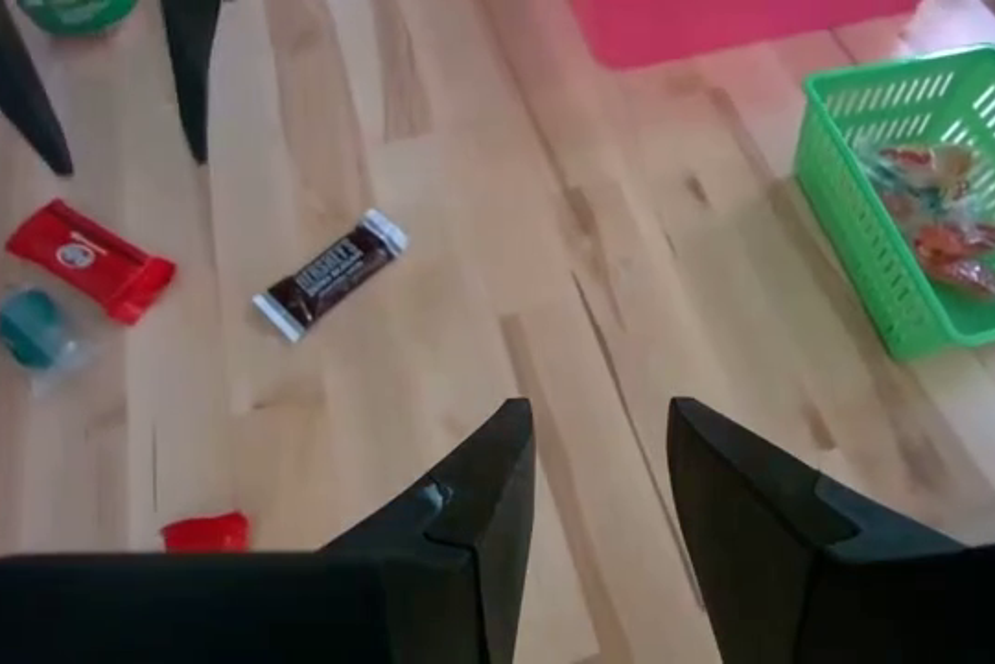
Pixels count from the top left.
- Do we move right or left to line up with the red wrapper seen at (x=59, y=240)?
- Left
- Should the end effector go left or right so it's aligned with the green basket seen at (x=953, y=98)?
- Right
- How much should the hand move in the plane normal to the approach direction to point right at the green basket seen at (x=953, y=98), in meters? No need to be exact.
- Right 0.21 meters, then up 0.06 meters
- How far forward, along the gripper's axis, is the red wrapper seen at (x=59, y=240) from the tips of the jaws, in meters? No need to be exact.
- 0.20 meters
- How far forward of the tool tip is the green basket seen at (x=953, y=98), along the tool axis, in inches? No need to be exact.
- 10 inches
